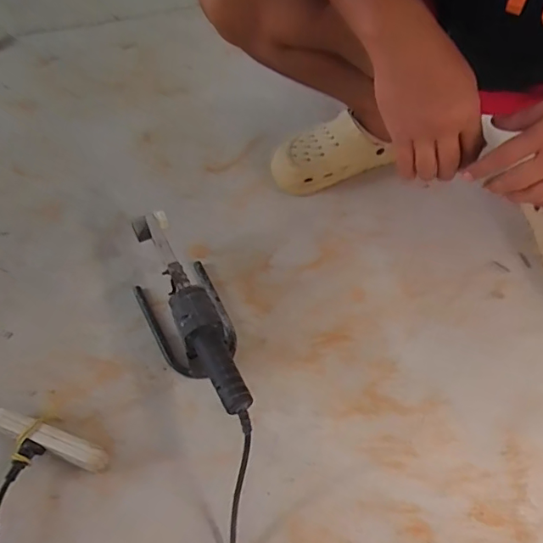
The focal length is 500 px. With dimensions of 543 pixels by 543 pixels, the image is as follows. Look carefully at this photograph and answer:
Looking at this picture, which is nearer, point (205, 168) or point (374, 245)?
point (374, 245)

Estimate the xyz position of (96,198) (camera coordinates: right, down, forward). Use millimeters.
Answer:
(-314, -131, 894)

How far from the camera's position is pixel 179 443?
0.64 metres

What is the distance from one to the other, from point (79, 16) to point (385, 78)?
3.544 ft

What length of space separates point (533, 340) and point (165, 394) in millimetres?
536

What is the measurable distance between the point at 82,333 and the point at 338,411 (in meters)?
0.37

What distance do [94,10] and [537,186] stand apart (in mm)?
1210

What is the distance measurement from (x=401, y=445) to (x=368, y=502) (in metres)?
0.09

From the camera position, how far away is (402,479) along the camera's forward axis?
2.042 feet

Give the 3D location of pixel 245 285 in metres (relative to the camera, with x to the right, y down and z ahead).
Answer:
(-0.039, 0.021, 0.755)

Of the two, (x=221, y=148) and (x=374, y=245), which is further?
(x=221, y=148)

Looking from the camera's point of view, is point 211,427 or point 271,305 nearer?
point 211,427

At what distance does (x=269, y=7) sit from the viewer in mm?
570

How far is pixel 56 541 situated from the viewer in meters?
0.58

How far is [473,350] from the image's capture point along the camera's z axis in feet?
2.36

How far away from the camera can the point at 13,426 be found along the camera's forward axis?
622mm

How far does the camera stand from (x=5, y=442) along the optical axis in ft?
1.96

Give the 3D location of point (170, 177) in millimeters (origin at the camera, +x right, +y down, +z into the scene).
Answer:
(-174, -161, 858)

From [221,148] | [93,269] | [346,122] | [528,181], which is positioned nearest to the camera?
[528,181]

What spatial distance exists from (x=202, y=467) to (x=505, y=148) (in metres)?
0.49

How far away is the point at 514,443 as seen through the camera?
2.156 ft

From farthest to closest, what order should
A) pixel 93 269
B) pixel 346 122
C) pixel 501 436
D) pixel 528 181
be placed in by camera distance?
pixel 346 122 > pixel 93 269 > pixel 501 436 > pixel 528 181

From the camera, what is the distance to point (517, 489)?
24.61 inches
